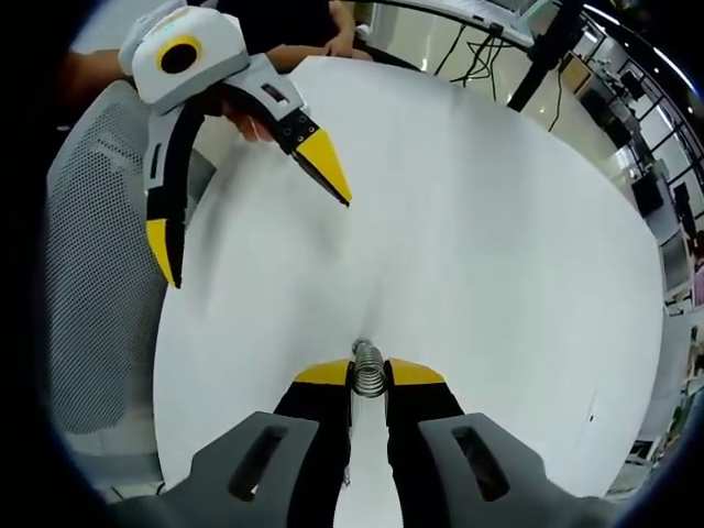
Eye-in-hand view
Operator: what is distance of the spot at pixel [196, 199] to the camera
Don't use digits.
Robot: eight inches
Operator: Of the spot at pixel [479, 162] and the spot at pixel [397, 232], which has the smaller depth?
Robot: the spot at pixel [397, 232]
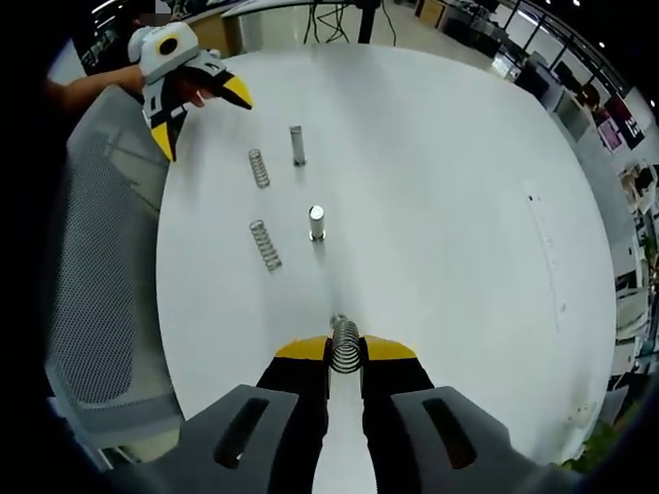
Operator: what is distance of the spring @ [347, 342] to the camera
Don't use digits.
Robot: five inches
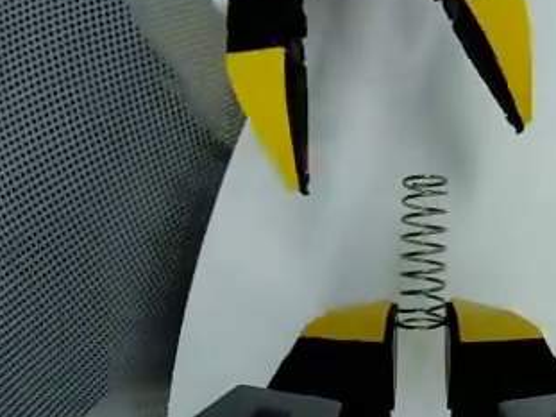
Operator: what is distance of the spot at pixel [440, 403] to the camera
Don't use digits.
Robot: six inches
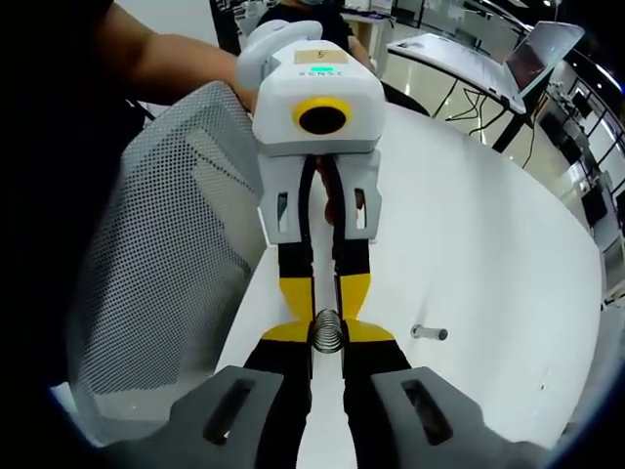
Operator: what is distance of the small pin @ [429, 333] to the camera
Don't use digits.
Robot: six inches
